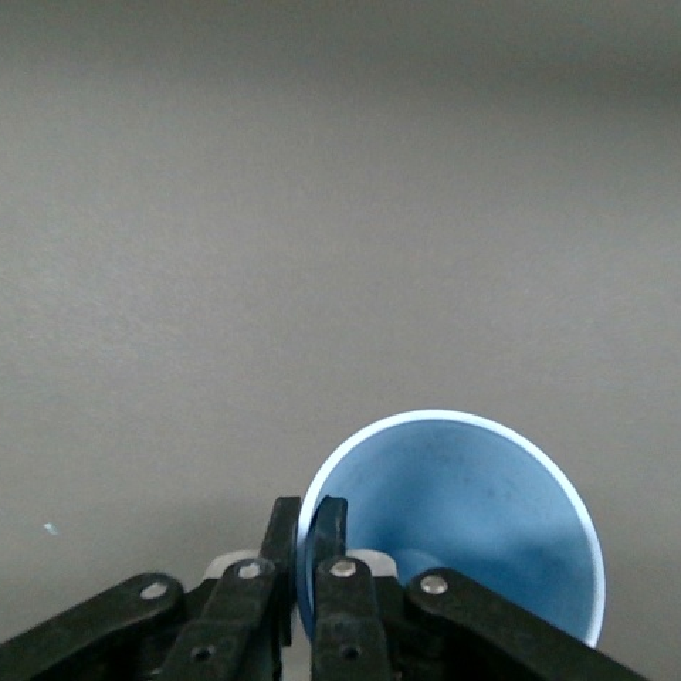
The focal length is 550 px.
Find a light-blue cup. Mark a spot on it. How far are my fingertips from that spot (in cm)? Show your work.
Where the fingertips would meet: at (311, 554), depth ≈ 16.4 cm
Light-blue cup: at (444, 488), depth ≈ 19.1 cm
Ahead = object depth - fingertip depth = 19.1 - 16.4 = 2.7 cm
Right of the fingertips ≈ 4.5 cm
Down from the fingertips ≈ -1.3 cm
Total distance = sqrt(ahead^2 + right^2 + down^2) = sqrt(2.7^2 + 4.5^2 + (-1.3)^2) = 5.4 cm
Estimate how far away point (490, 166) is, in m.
0.346
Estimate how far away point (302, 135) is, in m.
0.343
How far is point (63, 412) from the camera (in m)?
0.310
